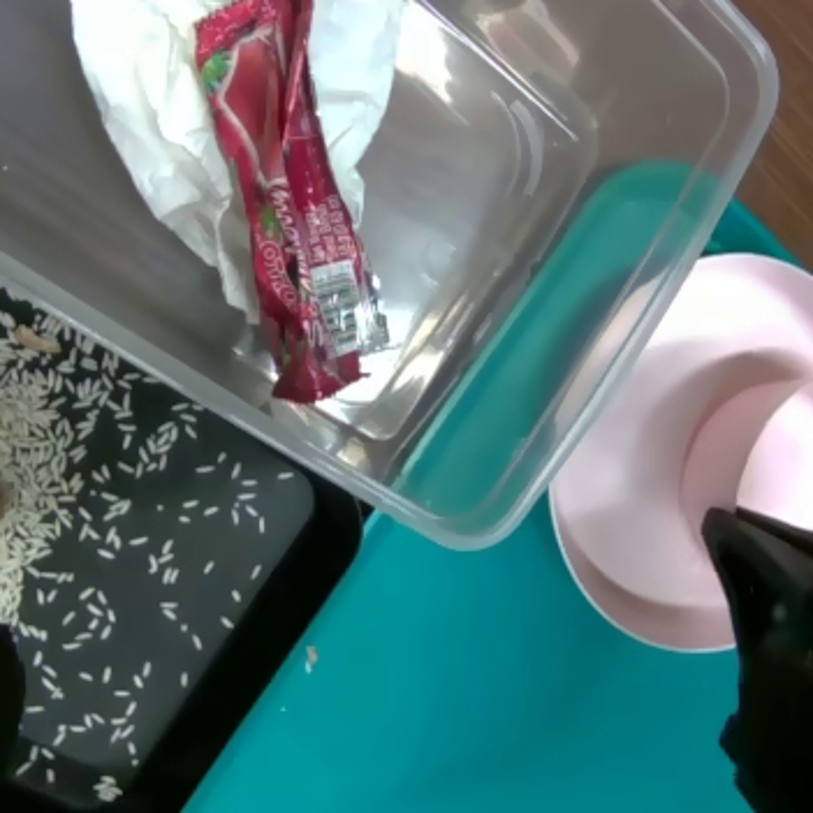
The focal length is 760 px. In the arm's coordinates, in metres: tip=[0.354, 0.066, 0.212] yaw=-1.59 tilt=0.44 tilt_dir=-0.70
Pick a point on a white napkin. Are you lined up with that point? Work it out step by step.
White napkin: pixel (137, 15)
Going straight down, the gripper lands at: (227, 421)
Offset right in the picture ~ -0.030 m
Offset up in the picture ~ 0.137 m
Picture right, in the arm's axes = (cos(yaw), sin(yaw)) = (cos(-1.59), sin(-1.59)) = (-0.019, -1.000)
Picture up, in the arm's axes = (-sin(yaw), cos(yaw)) = (1.000, -0.019)
Move = offset right * picture right + offset up * picture up = -0.030 * (-0.019, -1.000) + 0.137 * (1.000, -0.019) = (0.138, 0.027) m
Goal = tip + move = (0.354, 0.066) + (0.138, 0.027) = (0.492, 0.093) m
Distance to move = sqrt(0.138**2 + 0.027**2) = 0.141 m
Lined up (within 0.02 m)? 0.141 >= 0.02, so no
